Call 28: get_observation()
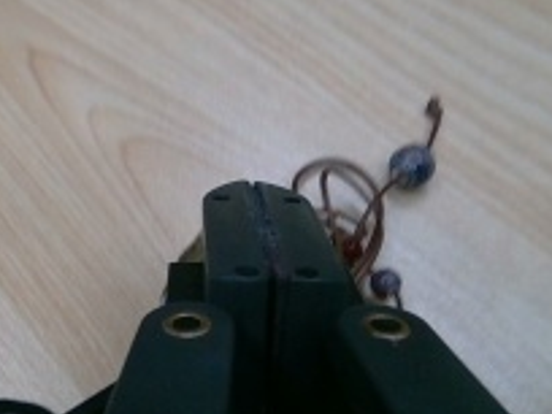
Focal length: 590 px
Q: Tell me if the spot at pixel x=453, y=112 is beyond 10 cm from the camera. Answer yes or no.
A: Yes.
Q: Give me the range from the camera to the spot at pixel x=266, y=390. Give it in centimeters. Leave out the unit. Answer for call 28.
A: 8.2
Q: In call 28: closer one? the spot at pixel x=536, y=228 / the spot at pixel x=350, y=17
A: spot at pixel x=536, y=228
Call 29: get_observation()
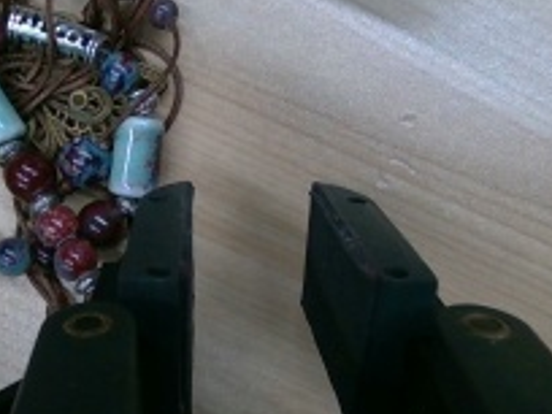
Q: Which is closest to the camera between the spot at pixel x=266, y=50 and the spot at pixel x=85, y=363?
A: spot at pixel x=85, y=363
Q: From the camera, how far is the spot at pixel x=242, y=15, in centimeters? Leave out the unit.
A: 12.1
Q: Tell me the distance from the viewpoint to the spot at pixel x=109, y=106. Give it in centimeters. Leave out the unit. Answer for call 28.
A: 15.3
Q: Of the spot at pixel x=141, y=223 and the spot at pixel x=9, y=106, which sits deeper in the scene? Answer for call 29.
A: spot at pixel x=9, y=106
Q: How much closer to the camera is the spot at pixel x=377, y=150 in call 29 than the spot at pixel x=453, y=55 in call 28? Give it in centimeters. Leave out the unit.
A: 4.3
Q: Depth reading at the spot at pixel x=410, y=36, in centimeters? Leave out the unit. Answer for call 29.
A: 12.4
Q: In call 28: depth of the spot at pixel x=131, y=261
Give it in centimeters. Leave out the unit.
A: 12.9
